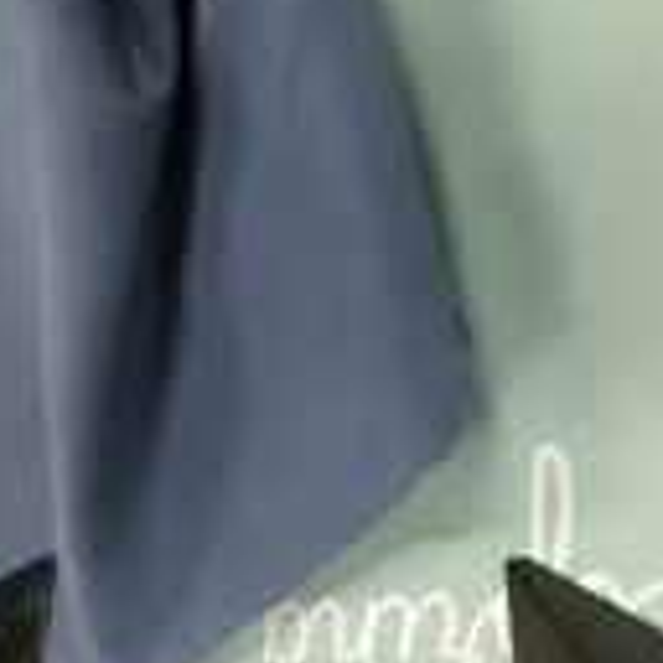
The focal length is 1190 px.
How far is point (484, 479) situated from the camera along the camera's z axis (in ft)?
0.749

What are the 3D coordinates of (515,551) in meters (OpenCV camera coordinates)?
(0.035, 0.042, 0.229)

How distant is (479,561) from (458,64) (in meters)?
0.096

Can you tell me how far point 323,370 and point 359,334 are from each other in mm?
14

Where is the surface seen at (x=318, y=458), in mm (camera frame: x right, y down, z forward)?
(-3, 27, 253)

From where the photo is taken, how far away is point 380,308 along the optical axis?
0.751 ft

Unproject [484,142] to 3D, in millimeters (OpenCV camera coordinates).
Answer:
(26, -33, 208)

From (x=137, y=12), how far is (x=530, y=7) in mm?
90

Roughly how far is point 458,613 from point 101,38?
0.141 m

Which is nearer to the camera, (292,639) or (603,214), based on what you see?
(603,214)

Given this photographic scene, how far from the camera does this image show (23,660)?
17.2cm

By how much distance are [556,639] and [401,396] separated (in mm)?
72

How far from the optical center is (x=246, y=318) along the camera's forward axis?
254mm

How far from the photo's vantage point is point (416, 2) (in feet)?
0.682

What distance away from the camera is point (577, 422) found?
0.697 feet

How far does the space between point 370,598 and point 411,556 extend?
18mm

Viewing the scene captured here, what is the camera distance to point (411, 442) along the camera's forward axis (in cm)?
23.5

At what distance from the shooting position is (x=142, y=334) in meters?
0.272

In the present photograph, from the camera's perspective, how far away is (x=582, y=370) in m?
0.209
